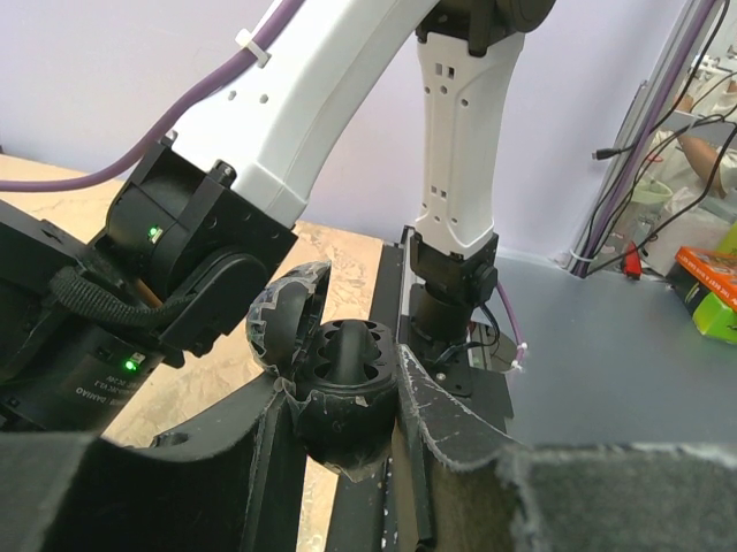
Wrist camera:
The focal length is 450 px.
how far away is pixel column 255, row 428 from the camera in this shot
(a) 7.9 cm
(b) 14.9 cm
(a)

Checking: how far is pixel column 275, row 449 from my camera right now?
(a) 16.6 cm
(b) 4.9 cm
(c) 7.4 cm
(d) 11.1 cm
(c)

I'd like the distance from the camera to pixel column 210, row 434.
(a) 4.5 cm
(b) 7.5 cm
(b)

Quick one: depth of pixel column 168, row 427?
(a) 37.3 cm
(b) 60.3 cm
(a)

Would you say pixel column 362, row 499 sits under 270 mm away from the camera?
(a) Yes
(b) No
(b)

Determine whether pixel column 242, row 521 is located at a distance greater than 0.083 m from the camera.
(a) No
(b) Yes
(a)

